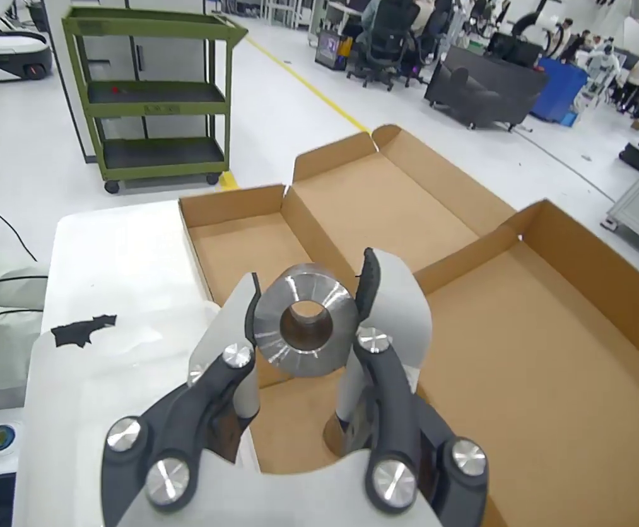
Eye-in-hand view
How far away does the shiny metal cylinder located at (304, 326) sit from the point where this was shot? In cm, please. 11 cm
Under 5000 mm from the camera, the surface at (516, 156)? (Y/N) Y
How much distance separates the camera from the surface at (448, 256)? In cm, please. 36 cm
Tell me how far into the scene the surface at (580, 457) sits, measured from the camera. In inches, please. 10 in
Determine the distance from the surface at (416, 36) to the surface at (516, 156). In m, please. 1.79 m
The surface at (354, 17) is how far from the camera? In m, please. 3.31 m
